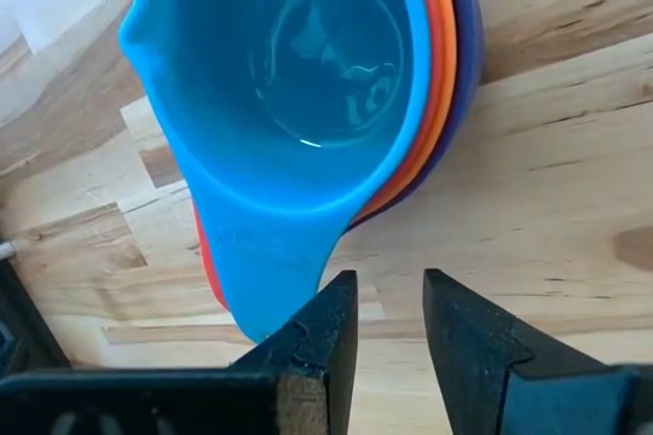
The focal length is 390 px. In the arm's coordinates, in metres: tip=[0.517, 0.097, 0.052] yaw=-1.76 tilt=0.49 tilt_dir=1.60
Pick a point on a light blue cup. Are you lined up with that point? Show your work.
Light blue cup: pixel (285, 80)
Where the gripper would land: (446, 213)
Gap right in the image ≈ -0.053 m
Gap up in the image ≈ 0.048 m
Image right, in the arm's axes = (cos(yaw), sin(yaw)) = (cos(-1.76), sin(-1.76)) = (-0.188, -0.982)
Image up, in the arm's axes = (-sin(yaw), cos(yaw)) = (0.982, -0.188)
Move = gap right * image right + gap up * image up = -0.053 * (-0.188, -0.982) + 0.048 * (0.982, -0.188) = (0.057, 0.043) m
New position = tip + move = (0.517, 0.097) + (0.057, 0.043) = (0.574, 0.140) m
Distance to move = sqrt(0.057^2 + 0.043^2) = 0.071 m
Lined up (within 0.02 m)? 0.071 >= 0.02, so no
